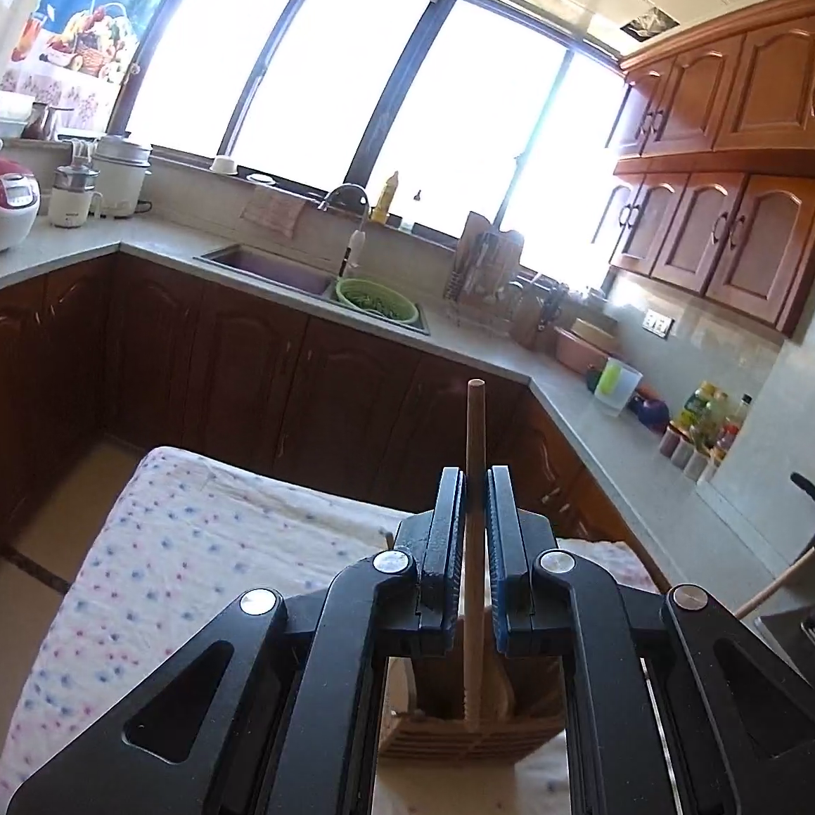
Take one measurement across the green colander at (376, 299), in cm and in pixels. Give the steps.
Physical size ≈ 30.5 cm
Edges: (336, 286), (419, 314)
Size in pixels = sqrt((419 - 336)^2 + (314 - 286)^2) = 88 px
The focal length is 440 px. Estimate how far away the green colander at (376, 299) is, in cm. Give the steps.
Depth = focal length * physical size / size in pixels = 440 * 30.5 / 88 = 152.5 cm
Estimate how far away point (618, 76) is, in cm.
173.4
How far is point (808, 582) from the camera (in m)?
0.619
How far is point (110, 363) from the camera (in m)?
1.111
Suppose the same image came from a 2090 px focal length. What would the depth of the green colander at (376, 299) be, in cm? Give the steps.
Depth = focal length * physical size / size in pixels = 2090 * 30.5 / 88 = 724.4 cm
